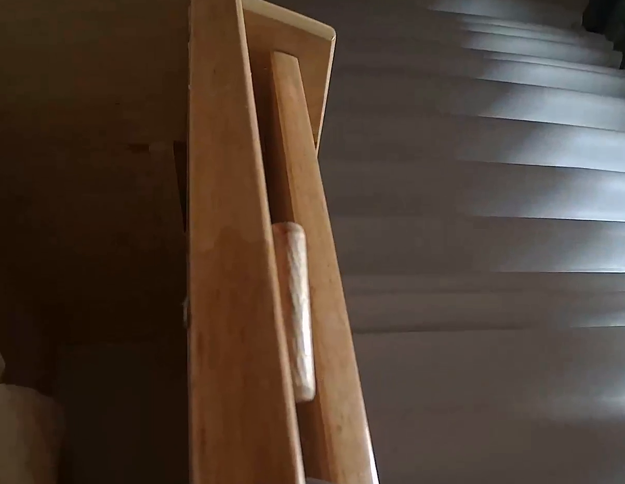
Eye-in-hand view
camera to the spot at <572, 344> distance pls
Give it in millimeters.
1251

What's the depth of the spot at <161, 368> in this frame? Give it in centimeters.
42.0

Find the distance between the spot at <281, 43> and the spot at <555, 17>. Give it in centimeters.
317.5

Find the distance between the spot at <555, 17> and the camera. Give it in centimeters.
287.9

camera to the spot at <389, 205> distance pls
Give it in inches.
57.1

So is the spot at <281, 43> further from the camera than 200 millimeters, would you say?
yes

